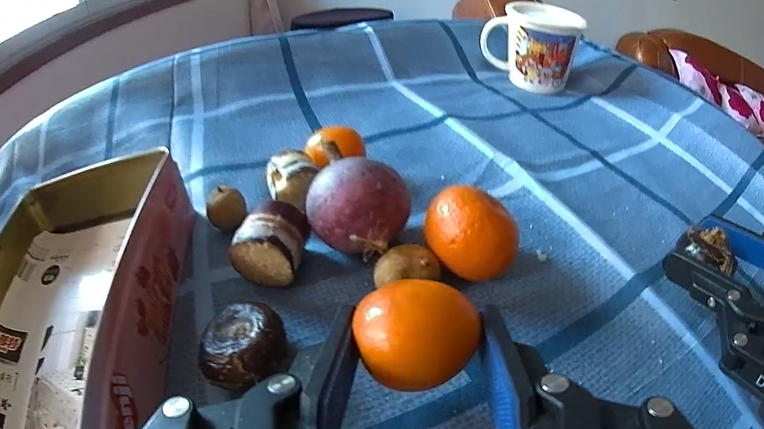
**How far back from the lens is the mug at pixel x=545, y=33? Roughly is fine. Say it as you would aloud.**
thirty-four centimetres

**What's the grasp width for the small orange at pixel x=417, y=332? Roughly is fine. Say it as you would aloud.**
three centimetres

